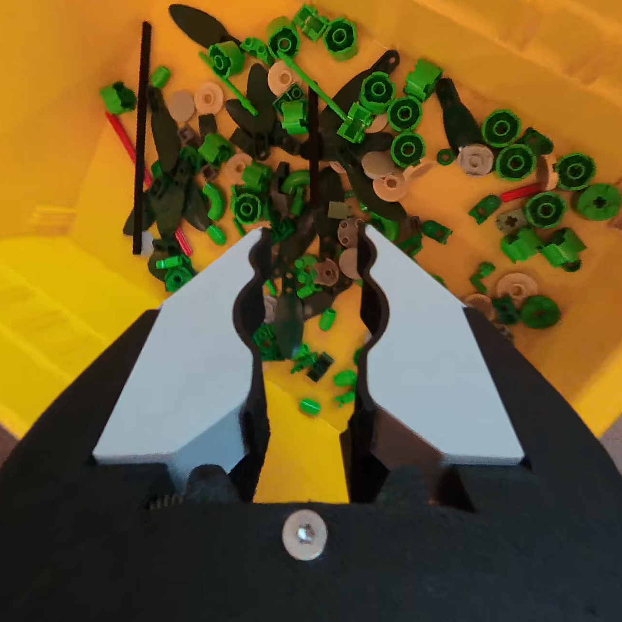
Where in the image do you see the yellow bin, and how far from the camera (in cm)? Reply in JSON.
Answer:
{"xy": [5, 13], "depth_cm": 14.8}

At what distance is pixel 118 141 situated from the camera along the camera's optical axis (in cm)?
21.9

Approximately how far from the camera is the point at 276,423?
210mm

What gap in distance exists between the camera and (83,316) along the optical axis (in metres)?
0.202

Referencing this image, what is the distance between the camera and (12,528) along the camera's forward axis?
60 millimetres

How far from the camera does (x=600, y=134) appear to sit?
0.450 ft

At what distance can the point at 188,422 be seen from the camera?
0.235ft

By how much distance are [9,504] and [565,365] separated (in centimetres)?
17.6

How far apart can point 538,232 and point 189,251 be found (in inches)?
7.07

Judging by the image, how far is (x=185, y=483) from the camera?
0.070 metres

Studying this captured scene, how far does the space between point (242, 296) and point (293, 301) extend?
0.362 feet

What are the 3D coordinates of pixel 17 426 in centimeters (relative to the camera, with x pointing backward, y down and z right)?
(-15.1, 4.0, -10.7)

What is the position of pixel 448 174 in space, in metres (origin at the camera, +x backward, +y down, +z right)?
(-0.176, -0.066, 0.066)

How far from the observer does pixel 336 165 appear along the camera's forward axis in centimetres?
18.6
